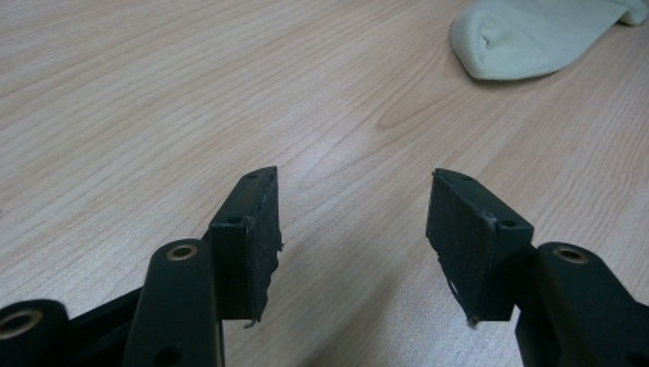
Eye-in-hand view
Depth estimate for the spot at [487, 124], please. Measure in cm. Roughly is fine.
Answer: 16 centimetres from the camera.
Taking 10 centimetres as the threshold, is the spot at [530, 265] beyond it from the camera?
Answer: No
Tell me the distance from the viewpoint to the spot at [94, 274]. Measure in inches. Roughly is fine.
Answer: Roughly 4 inches from the viewpoint.
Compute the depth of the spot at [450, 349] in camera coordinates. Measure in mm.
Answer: Maybe 104 millimetres.
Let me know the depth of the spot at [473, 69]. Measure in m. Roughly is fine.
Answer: The camera is 0.18 metres from the spot at [473, 69].
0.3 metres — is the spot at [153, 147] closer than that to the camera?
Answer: Yes
